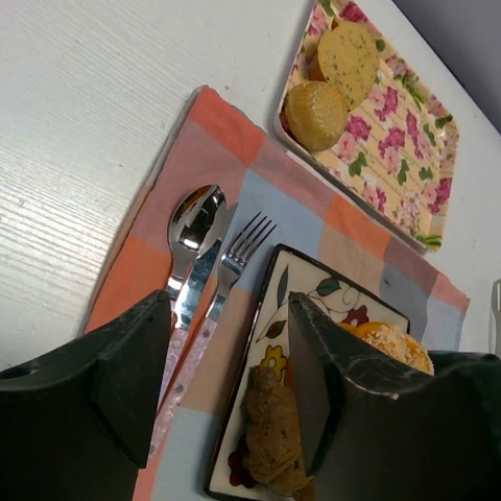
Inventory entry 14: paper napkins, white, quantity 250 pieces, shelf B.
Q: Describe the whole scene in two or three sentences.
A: A pale table is seen from above, with a checkered cloth in orange, blue and beige spread across it. A spoon, a knife and a fork lie on the cloth beside a dark-rimmed plate of food, and a flower-patterned tray with muffin-like baked goods sits at the top right. Two black gripper fingers reach in from the bottom of the view.
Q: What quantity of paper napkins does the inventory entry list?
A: 250 pieces
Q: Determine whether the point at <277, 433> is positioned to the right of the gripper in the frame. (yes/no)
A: Yes.
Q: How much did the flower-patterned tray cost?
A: The photo can't tell me its price.
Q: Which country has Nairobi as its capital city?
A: Kenya
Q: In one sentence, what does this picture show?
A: A black gripper hovers over a table set with a checkered cloth, cutlery, a plate of food and a floral tray holding baked goods.
